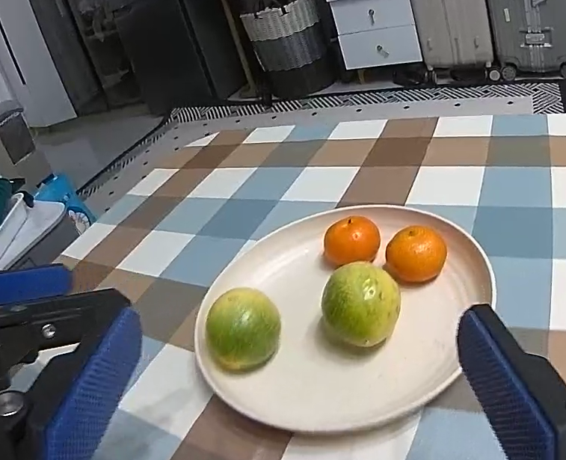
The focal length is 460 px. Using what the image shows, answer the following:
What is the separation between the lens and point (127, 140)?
2.372 meters

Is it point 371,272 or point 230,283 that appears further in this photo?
point 230,283

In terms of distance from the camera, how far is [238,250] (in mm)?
414

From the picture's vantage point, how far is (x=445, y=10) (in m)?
1.548

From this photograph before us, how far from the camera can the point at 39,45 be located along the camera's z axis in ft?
8.968

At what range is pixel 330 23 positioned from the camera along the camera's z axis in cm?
195.4

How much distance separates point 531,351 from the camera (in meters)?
0.238

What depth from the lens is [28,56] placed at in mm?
2845

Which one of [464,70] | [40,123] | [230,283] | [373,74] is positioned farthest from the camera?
[40,123]

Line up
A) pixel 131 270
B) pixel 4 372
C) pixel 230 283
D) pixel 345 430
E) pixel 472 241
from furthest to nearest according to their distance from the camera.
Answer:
pixel 131 270 → pixel 230 283 → pixel 472 241 → pixel 345 430 → pixel 4 372

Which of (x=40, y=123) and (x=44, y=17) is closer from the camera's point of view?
(x=44, y=17)

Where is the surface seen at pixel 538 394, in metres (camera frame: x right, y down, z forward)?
(0.050, 0.034, 0.077)

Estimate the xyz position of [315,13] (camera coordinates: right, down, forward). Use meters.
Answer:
(0.142, -0.980, 1.917)

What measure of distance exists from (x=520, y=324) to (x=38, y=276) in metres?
0.289

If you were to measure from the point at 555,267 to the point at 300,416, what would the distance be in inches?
7.85

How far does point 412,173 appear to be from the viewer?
43.8 cm

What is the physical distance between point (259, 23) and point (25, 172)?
1.204m

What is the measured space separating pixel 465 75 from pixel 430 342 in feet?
5.579

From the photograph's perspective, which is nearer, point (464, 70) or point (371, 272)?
point (371, 272)

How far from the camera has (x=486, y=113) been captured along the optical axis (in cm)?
142.8

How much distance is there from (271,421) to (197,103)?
91.49 inches

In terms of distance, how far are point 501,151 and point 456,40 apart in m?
1.440

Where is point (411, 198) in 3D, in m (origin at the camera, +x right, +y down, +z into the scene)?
(0.116, -0.027, 0.402)
